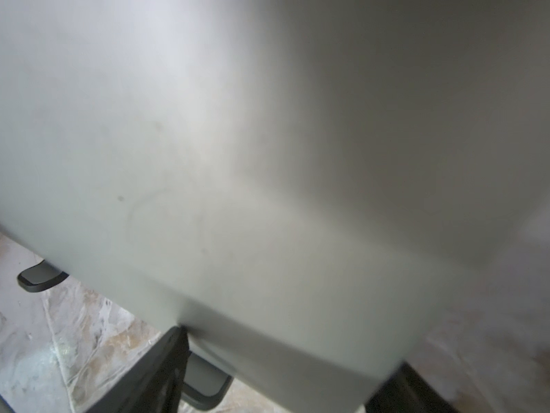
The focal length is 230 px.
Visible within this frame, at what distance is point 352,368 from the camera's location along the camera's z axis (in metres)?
0.06

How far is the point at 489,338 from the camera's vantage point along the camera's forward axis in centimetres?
9.6

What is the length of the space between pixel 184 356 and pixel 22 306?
22.6 centimetres

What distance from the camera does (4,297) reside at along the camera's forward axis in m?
0.22

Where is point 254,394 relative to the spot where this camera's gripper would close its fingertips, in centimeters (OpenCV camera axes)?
(-1.1, 4.6, 3.2)

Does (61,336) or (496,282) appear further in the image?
(61,336)

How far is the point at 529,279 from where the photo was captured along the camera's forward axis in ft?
0.31

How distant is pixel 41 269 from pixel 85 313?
0.160ft

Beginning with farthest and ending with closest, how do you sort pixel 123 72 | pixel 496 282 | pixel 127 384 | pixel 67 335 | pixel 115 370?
pixel 67 335 → pixel 115 370 → pixel 496 282 → pixel 127 384 → pixel 123 72

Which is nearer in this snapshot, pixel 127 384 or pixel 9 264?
pixel 127 384

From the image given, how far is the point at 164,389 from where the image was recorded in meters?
0.08

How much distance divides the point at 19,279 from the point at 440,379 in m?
0.27

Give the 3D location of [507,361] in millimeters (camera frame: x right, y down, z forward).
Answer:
(93, 58, 94)

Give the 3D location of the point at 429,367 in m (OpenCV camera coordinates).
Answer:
(0.067, 0.066, 0.102)

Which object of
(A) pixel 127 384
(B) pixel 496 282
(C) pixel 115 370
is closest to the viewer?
(A) pixel 127 384

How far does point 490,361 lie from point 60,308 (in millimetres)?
281

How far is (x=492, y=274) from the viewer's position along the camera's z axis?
97 mm

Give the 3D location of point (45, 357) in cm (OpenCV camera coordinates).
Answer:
(-19.1, 11.7, 19.1)

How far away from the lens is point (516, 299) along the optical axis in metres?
0.09

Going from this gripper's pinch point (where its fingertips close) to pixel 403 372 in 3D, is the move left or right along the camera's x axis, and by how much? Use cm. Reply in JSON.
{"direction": "right", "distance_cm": 3.8}

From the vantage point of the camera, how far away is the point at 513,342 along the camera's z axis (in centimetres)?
9.4

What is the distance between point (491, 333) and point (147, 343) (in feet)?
0.62

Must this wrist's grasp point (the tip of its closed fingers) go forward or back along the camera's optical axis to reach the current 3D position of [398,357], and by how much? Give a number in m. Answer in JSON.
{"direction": "back", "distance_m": 0.041}

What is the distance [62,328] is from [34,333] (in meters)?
0.04

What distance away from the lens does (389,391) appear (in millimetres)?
67

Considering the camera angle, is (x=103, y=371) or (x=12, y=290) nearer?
(x=103, y=371)

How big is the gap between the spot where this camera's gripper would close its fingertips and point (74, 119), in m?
0.09
